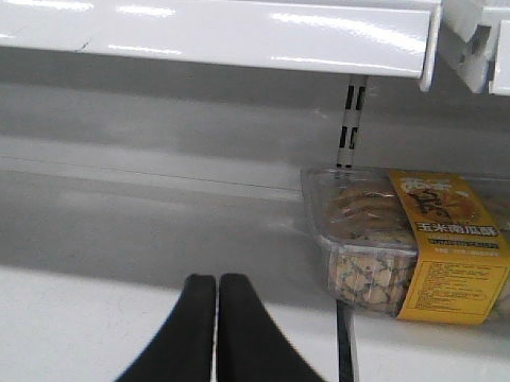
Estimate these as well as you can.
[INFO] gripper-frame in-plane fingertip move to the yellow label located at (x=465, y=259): right by 19.9 cm, then down by 13.9 cm
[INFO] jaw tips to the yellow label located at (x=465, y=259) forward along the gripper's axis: 26.4 cm
